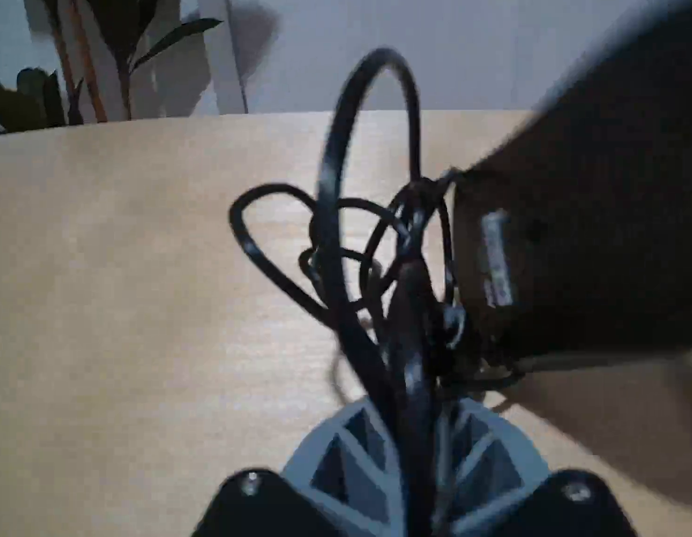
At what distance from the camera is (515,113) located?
1.013ft

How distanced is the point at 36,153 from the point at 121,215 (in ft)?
0.567

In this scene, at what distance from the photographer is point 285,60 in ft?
4.211

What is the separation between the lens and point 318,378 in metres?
0.133

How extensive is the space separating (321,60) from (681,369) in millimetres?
1318

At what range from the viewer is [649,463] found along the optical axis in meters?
0.094

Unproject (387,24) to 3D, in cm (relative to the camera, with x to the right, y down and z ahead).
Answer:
(9.8, -65.7, 118.3)

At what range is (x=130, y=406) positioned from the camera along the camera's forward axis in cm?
13.2

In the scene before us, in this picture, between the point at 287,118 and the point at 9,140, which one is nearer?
the point at 287,118

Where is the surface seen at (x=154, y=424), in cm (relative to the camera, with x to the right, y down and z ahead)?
(-5.3, 4.2, 12.6)

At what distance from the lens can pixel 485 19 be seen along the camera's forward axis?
1.127 m

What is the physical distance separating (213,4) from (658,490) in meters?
1.362

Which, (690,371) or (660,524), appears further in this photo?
(690,371)

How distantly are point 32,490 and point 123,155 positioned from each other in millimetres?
249

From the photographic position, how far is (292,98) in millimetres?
1341

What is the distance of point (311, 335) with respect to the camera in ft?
0.487

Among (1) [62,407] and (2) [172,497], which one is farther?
(1) [62,407]

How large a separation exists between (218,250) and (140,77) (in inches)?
47.42

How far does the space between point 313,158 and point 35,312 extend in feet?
0.527

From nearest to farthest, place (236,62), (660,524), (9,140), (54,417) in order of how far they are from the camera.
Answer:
(660,524) → (54,417) → (9,140) → (236,62)

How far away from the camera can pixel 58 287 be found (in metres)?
0.189

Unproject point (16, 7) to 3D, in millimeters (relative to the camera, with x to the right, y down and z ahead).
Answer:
(-1025, -776, 1264)

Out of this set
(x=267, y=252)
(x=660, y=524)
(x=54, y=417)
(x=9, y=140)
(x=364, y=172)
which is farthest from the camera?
(x=9, y=140)
